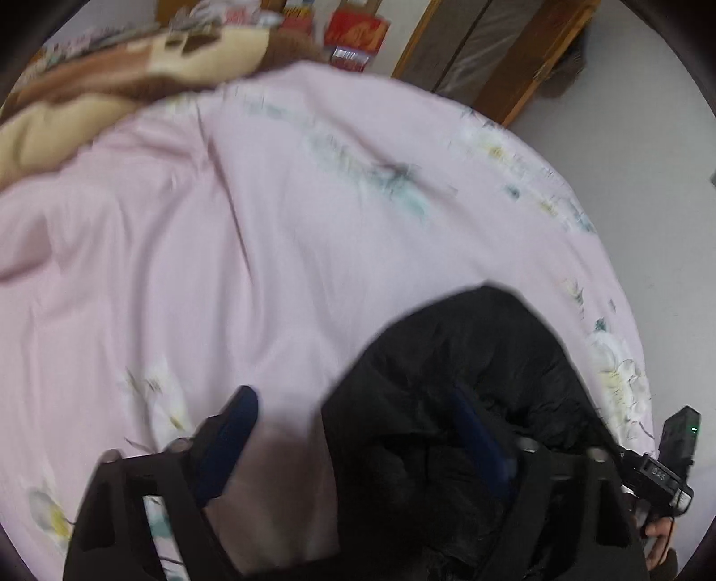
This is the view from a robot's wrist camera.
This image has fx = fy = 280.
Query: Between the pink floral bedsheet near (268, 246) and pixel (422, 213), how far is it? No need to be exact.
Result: I'd say 17 cm.
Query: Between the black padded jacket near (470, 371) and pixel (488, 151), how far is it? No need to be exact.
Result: I'd say 55 cm.
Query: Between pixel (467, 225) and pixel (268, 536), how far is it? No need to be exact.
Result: I'd say 35 cm.
